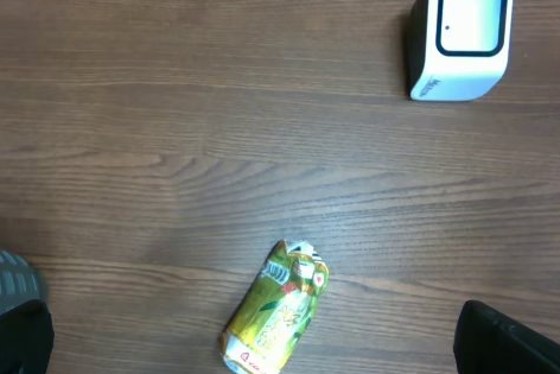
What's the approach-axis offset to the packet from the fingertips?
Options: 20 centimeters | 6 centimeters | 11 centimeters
20 centimeters
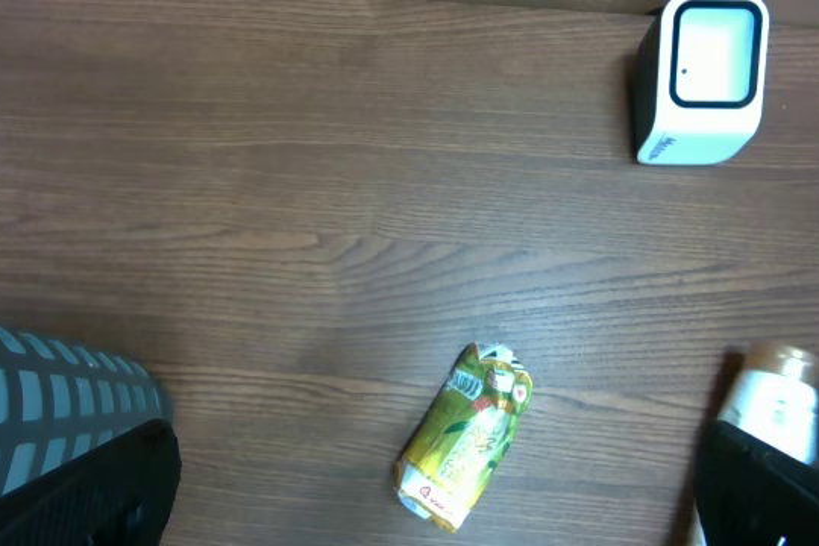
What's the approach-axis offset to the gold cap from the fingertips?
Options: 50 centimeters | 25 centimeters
25 centimeters
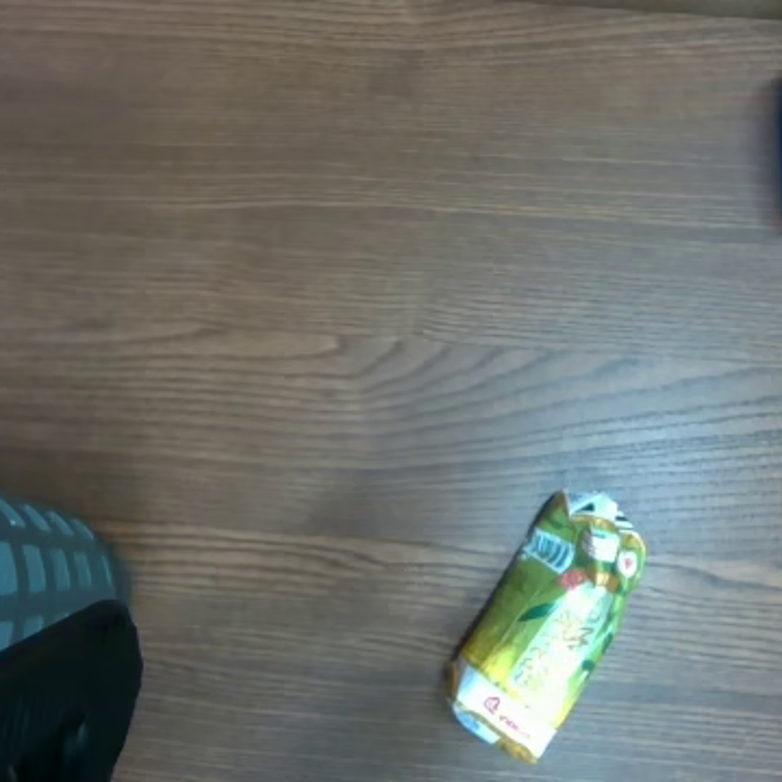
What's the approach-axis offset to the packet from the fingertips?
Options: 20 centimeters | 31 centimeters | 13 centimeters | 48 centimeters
20 centimeters
